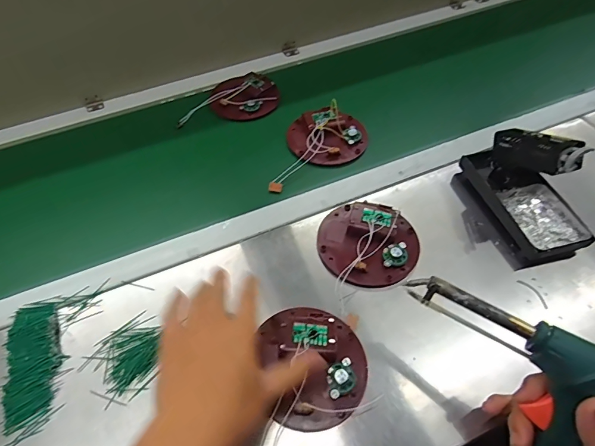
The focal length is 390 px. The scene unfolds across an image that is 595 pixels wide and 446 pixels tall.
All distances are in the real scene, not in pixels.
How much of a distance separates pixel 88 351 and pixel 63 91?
3.621 ft

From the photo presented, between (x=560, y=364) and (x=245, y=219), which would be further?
(x=245, y=219)

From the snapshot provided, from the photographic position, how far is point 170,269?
0.47 m

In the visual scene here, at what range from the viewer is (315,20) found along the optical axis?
1082mm

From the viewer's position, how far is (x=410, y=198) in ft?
1.81

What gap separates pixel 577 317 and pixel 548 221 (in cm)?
11.7

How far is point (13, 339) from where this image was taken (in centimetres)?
39.8

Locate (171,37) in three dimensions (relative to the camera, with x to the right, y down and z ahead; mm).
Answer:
(-398, -575, 1190)

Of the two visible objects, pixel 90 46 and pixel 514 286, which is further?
pixel 90 46

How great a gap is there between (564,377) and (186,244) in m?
0.40

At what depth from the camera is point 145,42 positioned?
1.22 m

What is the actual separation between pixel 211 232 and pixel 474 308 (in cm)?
31.6

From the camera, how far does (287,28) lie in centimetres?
110.9

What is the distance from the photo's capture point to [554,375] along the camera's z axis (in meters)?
0.31

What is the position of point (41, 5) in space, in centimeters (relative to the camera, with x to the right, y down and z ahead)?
(-75.4, -63.5, 108.5)

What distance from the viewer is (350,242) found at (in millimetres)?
498

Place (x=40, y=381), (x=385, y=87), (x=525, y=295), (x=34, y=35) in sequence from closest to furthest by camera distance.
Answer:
(x=40, y=381) → (x=525, y=295) → (x=34, y=35) → (x=385, y=87)

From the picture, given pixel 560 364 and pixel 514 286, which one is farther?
pixel 514 286

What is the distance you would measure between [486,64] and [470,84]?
11.8 centimetres

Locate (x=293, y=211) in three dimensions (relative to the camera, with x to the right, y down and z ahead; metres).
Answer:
(-0.009, -0.015, 0.533)

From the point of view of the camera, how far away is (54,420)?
36.1cm

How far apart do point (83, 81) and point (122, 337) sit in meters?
1.10

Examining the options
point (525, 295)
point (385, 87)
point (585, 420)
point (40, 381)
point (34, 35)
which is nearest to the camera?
point (585, 420)
